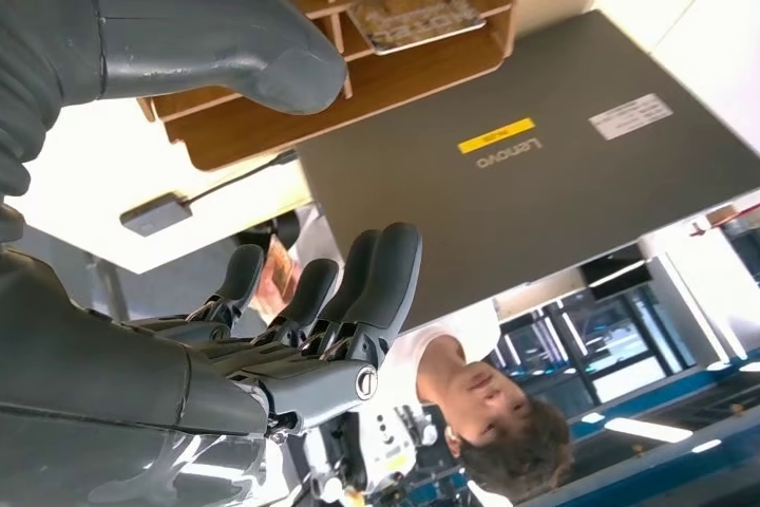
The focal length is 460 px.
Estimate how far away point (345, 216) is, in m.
0.407
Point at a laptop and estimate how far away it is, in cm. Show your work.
Pixel: (543, 180)
Edges: (336, 239), (688, 93)
Size in the image = sqrt((688 - 336)^2 + (239 - 93)^2) = 381 px
Physical size: about 35.1 cm
Distance = focal length * physical size / size in the image = 460 * 35.1 / 381 = 42.4 cm
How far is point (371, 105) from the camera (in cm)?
25.4
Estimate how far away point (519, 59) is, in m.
0.465
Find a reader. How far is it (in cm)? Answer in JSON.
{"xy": [154, 214], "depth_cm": 55.3}
